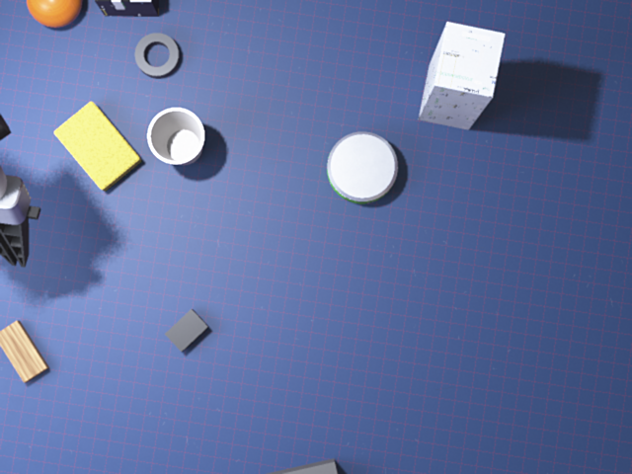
By my estimate, the box at pixel x=461, y=75 is 4 feet from the camera.
